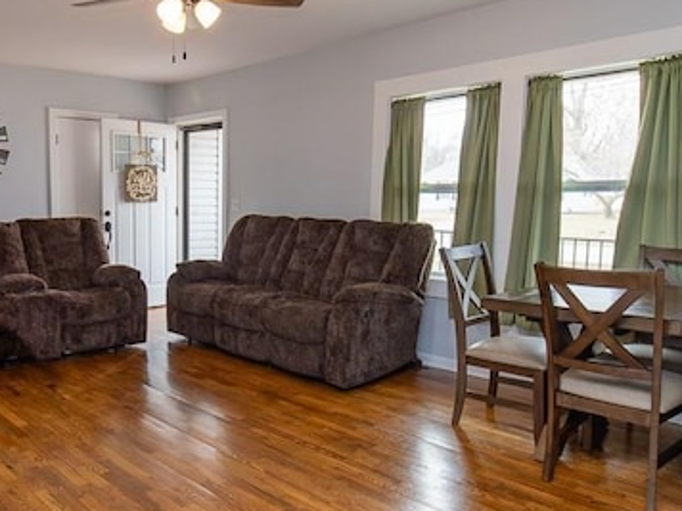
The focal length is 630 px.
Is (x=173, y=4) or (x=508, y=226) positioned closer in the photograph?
(x=173, y=4)

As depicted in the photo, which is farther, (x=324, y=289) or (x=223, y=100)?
(x=223, y=100)

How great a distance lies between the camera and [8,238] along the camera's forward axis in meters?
4.77

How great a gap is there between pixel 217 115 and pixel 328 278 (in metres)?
2.62

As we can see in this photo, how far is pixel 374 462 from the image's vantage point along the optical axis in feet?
9.73

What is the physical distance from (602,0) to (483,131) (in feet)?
3.28

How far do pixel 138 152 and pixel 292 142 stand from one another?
1966 millimetres

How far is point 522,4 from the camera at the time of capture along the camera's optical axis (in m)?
4.21

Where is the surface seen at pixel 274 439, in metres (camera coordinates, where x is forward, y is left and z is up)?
(3.19, 0.35, -0.95)

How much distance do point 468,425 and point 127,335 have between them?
9.06 ft

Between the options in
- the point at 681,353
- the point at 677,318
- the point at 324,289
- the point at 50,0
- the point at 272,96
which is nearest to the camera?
the point at 677,318

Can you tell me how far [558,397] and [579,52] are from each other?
220 cm

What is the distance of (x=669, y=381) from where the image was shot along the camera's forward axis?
9.00ft

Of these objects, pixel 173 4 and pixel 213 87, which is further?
pixel 213 87

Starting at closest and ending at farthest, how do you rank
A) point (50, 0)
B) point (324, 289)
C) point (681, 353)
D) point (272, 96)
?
point (681, 353) < point (50, 0) < point (324, 289) < point (272, 96)

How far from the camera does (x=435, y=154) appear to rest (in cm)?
485

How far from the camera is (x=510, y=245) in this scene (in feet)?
14.2

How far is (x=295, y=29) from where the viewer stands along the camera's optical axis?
478 cm

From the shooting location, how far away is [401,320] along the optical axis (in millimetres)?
4375

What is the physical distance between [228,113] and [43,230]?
7.34 feet

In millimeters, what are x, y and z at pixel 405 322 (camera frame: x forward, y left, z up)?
(4418, -425, -468)

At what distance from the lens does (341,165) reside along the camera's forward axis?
17.4ft

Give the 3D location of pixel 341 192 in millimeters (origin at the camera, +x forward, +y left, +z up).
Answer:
(5331, 12, 526)
